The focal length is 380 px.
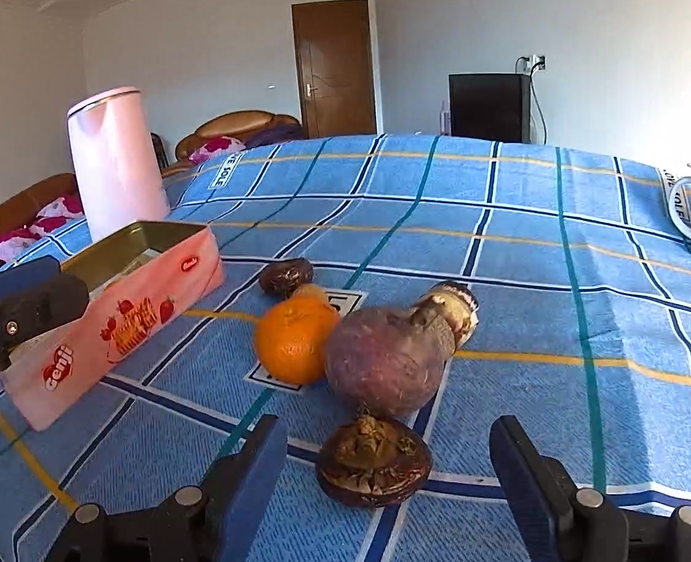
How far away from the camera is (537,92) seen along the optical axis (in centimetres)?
143.4

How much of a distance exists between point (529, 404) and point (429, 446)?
0.051 m

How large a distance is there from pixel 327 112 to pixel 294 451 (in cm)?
454.0

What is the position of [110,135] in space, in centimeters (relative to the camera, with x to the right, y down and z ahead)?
(-32.6, -20.6, 41.3)

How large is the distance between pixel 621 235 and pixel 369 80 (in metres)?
4.465

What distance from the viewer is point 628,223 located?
31.4 cm

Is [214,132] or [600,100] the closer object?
[600,100]

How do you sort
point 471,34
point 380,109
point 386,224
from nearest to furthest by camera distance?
point 386,224
point 471,34
point 380,109

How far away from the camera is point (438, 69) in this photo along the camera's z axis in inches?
96.41

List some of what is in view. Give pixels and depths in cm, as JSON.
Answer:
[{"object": "pink kettle", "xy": [117, 165], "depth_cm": 43.7}, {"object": "pink tin box", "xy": [127, 319], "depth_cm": 22.3}, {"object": "dark wrinkled fruit", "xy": [374, 466], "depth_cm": 11.5}, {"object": "purple round fruit", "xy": [386, 359], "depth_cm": 13.5}]

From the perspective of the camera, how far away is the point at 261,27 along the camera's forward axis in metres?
3.491

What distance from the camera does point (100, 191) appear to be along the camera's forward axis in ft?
1.442

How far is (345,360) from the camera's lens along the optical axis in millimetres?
140

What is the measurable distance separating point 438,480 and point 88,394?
0.707 ft

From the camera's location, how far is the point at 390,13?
3.167 m

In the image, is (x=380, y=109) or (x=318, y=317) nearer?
(x=318, y=317)

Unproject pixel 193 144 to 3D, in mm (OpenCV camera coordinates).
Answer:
(-1618, -1458, 3543)

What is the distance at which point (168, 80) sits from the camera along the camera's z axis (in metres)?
3.525
